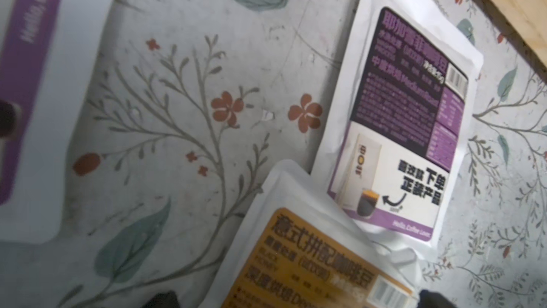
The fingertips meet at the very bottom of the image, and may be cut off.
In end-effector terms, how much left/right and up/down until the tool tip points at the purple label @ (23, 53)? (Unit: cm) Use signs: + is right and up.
(-7.2, 8.1)
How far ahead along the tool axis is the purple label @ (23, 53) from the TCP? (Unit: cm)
1.1
